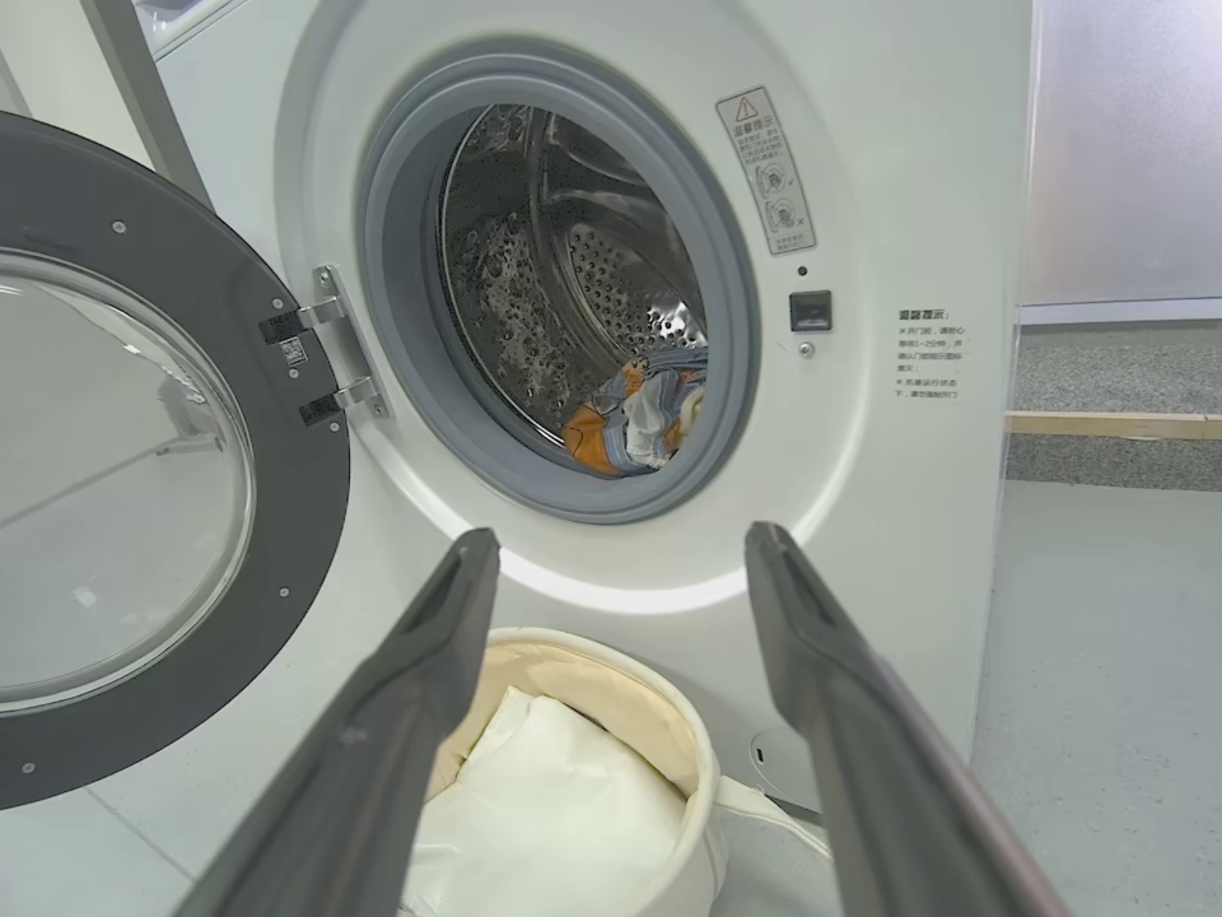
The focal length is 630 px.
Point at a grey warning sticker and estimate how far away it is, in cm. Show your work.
Pixel: (746, 112)
Edges: (740, 94), (800, 250)
Span in pixels = √((800 − 740)² + (250 − 94)²) = 167 px
Actual span ≈ 8.5 cm
Distance = focal length × actual span / span in pixels = 630 × 8.5 / 167 = 32.1 cm
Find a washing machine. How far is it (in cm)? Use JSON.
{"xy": [554, 195], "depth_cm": 79.1}
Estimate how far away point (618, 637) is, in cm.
56.3
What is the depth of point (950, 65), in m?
0.261
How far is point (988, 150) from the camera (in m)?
0.269
